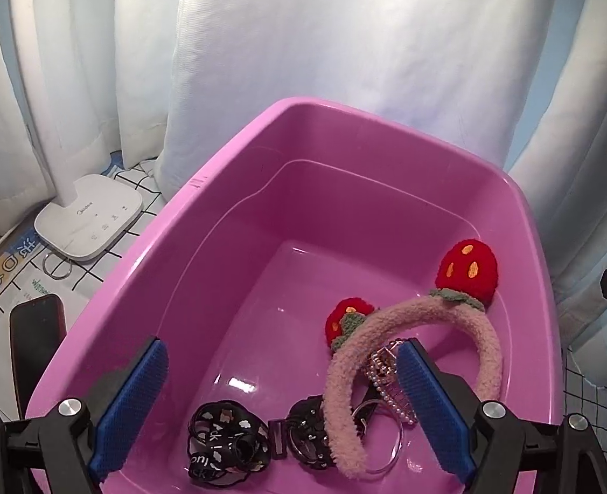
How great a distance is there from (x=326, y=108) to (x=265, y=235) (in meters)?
0.142

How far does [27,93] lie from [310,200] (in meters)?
0.359

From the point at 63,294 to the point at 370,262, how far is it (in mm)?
378

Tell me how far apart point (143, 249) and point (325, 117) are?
218 millimetres

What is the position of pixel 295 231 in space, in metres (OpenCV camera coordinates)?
(-0.009, -0.019, 0.399)

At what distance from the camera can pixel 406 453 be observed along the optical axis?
0.267 m

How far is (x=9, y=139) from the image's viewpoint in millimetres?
266

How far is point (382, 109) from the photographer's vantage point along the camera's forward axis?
31.0cm

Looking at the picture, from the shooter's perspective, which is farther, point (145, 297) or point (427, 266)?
point (427, 266)

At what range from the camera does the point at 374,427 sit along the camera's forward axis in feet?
0.928

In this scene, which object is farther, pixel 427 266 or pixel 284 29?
pixel 427 266

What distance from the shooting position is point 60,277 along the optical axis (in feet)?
1.077

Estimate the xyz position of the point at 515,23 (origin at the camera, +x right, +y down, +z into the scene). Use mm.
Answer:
(171, -175, 177)

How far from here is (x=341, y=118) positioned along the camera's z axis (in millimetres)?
299

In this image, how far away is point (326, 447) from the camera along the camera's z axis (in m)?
0.226

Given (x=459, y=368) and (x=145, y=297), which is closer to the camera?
(x=145, y=297)

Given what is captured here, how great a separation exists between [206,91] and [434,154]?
222 millimetres

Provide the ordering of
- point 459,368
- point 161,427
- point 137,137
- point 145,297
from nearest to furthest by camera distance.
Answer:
point 145,297 → point 161,427 → point 459,368 → point 137,137

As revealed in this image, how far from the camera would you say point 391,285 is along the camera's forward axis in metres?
0.402

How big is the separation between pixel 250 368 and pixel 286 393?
0.043m

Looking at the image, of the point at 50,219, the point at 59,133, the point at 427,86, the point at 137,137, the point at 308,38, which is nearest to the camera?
the point at 427,86

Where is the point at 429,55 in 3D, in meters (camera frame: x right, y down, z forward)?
(0.116, -0.170, 0.247)

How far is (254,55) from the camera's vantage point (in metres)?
0.276
